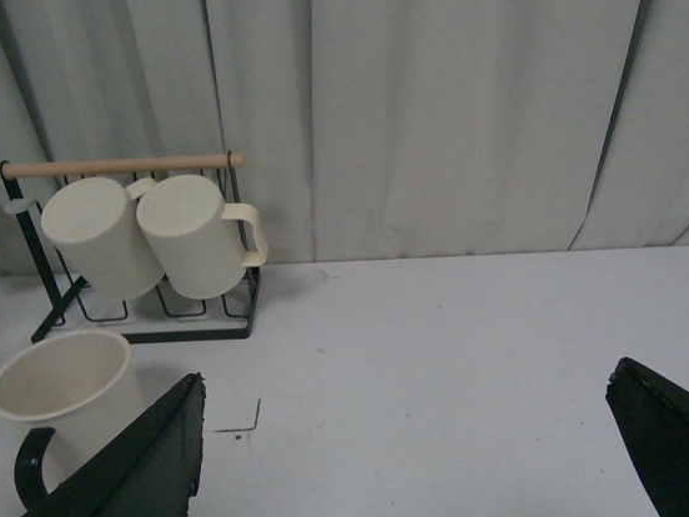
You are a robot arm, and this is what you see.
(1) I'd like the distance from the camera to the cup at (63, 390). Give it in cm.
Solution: About 40.3 centimeters.
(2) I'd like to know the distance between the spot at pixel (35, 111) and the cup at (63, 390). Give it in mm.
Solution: About 314 millimeters.
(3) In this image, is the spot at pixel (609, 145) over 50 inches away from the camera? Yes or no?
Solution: No.
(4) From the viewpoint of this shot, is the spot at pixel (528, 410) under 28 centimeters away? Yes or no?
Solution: No.
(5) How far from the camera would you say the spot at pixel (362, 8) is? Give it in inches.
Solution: About 18.8 inches.
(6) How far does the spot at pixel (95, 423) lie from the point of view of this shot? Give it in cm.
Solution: About 34.0 centimeters.
